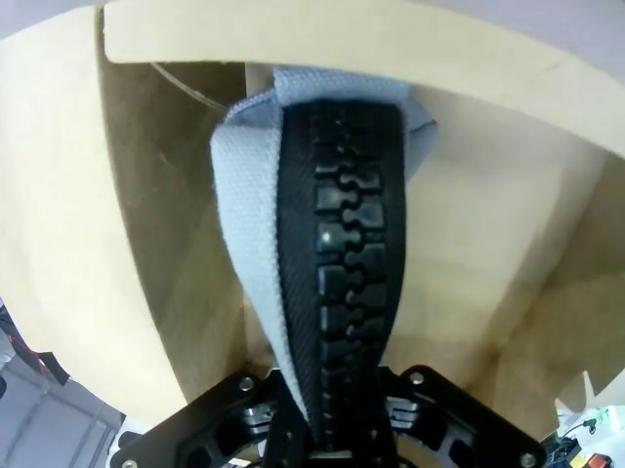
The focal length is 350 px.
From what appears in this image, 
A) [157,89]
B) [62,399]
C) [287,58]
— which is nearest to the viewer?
[287,58]

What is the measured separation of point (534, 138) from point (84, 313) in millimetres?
226

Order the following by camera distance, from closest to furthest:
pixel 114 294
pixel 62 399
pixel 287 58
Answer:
pixel 287 58
pixel 114 294
pixel 62 399

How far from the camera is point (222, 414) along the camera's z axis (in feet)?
0.294

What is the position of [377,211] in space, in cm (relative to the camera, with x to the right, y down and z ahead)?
(1.3, -0.6, 7.2)

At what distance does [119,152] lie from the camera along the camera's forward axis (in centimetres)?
8.7

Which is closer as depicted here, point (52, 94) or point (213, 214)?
point (52, 94)

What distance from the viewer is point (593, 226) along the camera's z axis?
135 mm

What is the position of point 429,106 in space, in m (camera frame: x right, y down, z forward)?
(0.050, -0.058, 0.138)

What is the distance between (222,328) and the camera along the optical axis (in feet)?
0.609

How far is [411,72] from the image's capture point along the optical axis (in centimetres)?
5.9

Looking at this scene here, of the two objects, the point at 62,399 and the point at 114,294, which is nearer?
the point at 114,294

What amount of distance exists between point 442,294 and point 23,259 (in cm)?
23.7

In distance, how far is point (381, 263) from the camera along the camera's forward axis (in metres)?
0.074

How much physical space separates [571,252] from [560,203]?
2.8cm

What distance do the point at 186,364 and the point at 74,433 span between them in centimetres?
423.3

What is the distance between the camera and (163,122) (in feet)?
0.331

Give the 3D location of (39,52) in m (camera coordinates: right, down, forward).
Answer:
(-0.080, -0.055, 0.069)

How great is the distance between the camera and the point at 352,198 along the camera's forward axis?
71mm

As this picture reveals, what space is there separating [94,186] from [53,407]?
4.382 meters

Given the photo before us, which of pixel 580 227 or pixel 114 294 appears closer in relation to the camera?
pixel 114 294

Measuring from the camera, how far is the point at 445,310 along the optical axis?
0.659 feet

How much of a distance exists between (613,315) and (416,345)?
13.5 centimetres
